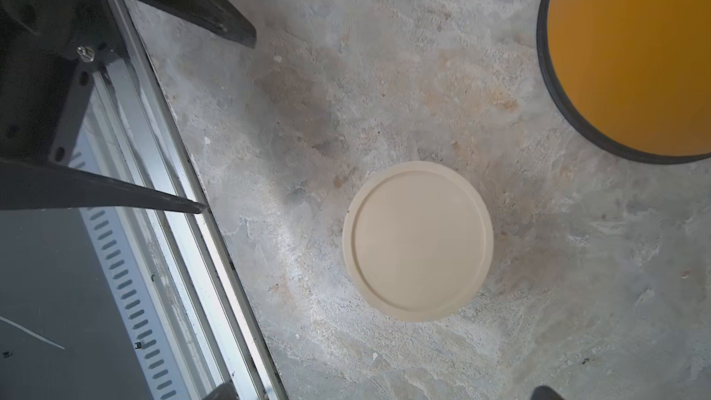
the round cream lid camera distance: 161 mm
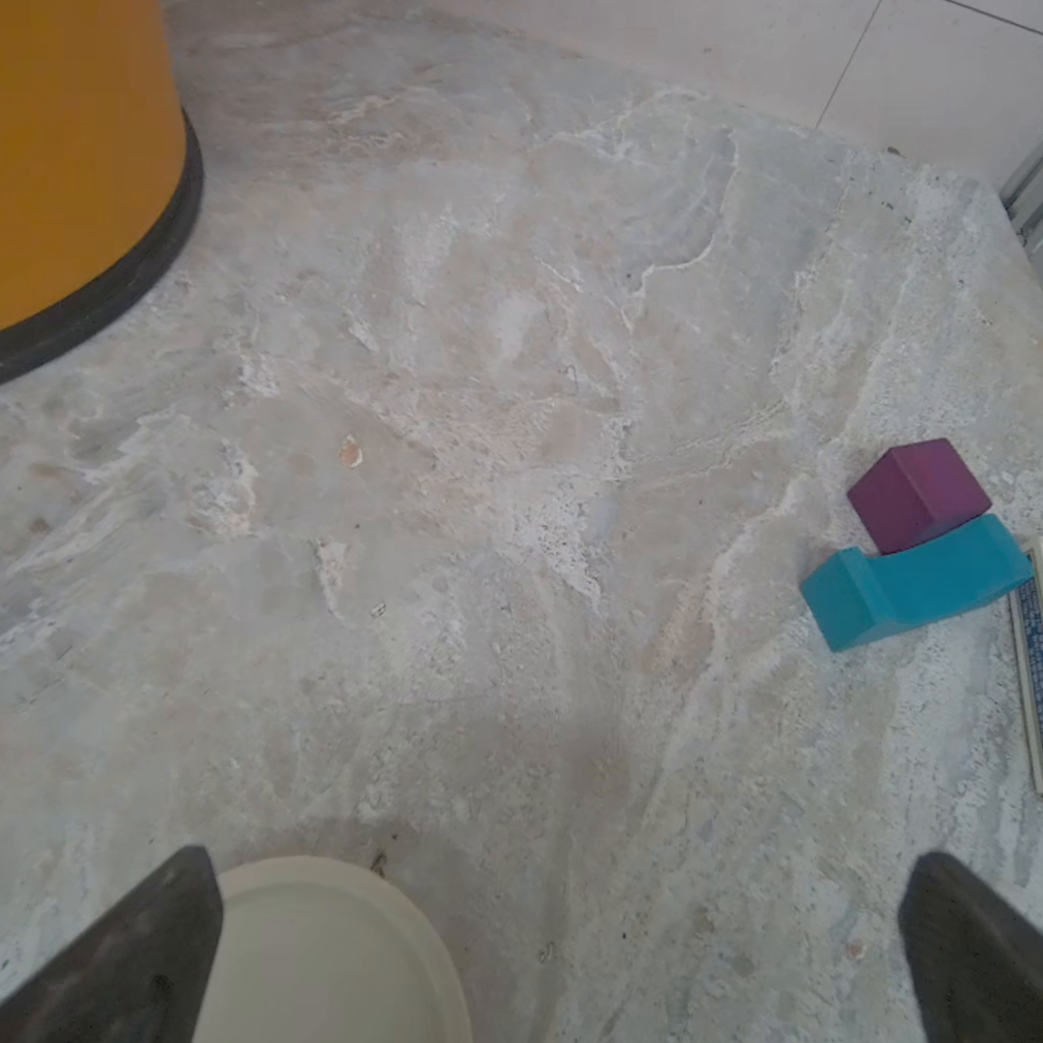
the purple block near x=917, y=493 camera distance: 253 mm
